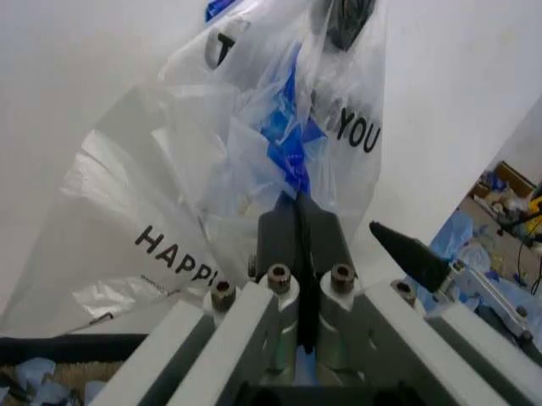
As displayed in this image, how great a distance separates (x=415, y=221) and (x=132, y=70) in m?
0.568

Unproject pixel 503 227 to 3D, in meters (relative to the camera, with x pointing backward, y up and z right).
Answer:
(-3.075, -0.207, 2.635)

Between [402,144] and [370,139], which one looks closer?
[370,139]

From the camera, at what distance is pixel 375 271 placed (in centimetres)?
63.9

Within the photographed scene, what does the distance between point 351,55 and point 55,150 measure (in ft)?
1.091

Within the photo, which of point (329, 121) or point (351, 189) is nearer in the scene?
point (329, 121)

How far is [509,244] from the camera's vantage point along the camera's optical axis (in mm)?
2693

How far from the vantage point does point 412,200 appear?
21.68 inches

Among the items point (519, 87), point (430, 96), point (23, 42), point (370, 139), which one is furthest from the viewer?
point (519, 87)

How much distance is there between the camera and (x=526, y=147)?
10.570ft

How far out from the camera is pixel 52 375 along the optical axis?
41.4cm

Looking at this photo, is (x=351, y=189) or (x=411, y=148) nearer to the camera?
(x=351, y=189)

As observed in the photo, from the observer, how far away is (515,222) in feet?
10.096

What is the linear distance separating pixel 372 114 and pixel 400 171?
0.602 ft

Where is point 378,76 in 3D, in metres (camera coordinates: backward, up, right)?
(-0.331, 0.115, 0.131)

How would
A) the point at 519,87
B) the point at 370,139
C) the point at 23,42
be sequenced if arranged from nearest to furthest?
the point at 23,42, the point at 370,139, the point at 519,87

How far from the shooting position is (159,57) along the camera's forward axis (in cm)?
28.3

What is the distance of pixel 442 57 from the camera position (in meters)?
0.402

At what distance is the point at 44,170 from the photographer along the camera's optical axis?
0.981 feet

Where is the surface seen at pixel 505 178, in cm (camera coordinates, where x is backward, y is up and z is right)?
(-345.3, 23.4, 298.0)

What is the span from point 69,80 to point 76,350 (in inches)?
13.17

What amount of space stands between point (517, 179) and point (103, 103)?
4505 millimetres

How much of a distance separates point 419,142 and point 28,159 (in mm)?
551
